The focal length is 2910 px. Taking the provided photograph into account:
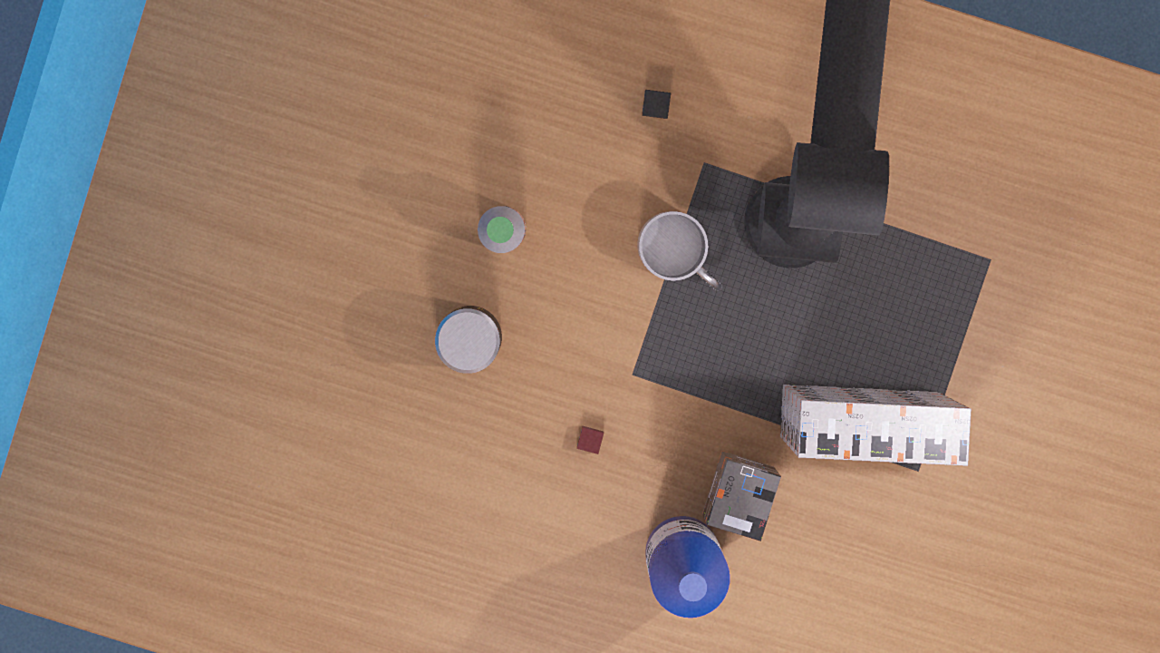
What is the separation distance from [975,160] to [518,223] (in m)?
0.552

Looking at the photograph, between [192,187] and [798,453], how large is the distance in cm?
80.1

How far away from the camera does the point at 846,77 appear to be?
283.4 centimetres

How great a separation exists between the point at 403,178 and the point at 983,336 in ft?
2.322

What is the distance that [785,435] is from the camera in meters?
3.358

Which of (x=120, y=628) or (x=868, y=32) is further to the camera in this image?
(x=120, y=628)

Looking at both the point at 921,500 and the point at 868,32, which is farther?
the point at 921,500

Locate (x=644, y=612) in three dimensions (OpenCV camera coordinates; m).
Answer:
(0.077, 0.338, 3.444)

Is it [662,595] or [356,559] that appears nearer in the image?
[662,595]

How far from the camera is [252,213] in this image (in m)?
3.424

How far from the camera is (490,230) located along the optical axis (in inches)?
128.97

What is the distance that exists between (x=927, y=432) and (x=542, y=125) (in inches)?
23.97

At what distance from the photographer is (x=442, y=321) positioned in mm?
3322

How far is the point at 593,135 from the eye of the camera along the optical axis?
342.1cm

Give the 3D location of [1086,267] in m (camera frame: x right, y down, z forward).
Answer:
(0.596, -0.070, 3.428)

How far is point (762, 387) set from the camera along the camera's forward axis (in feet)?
11.263

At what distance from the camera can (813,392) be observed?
3.308 m
